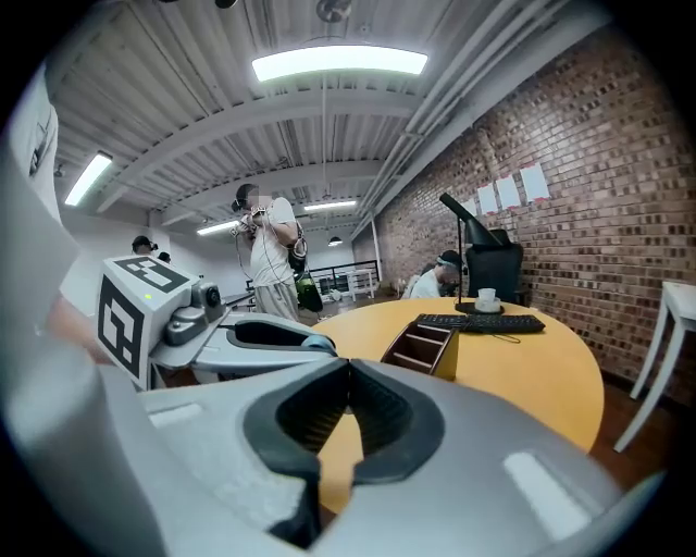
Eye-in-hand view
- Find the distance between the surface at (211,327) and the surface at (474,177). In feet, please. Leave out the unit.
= 7.6
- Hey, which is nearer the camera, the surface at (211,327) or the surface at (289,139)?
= surface at (211,327)
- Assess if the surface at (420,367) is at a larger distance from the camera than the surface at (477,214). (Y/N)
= N
